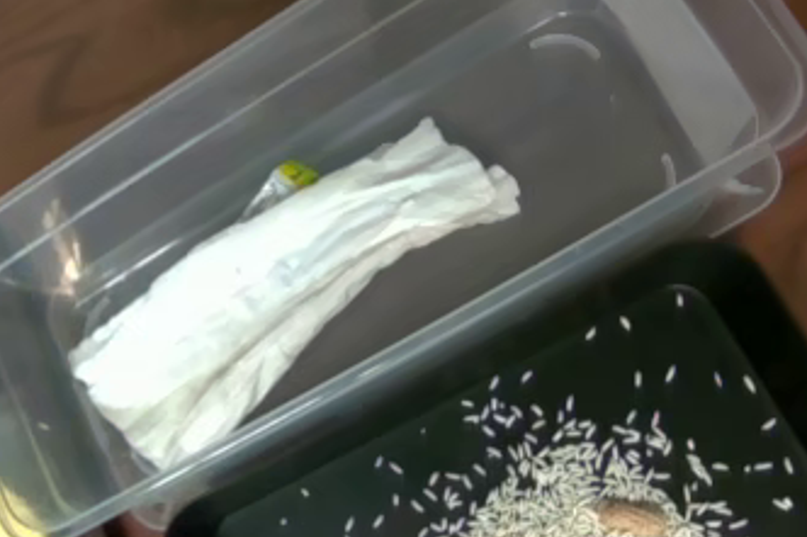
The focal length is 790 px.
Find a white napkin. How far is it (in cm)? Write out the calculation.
Location: (183, 363)
Edges: (109, 419), (462, 148)
Size in the image = √((462 − 109)² + (419 − 148)²) = 445 px
Real size ≈ 19.5 cm
Distance from the camera = focal length × real size ÷ size in the image = 790 × 19.5 ÷ 445 = 34.6 cm
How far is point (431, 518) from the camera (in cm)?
35.4
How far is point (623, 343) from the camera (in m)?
0.340
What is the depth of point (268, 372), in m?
0.353
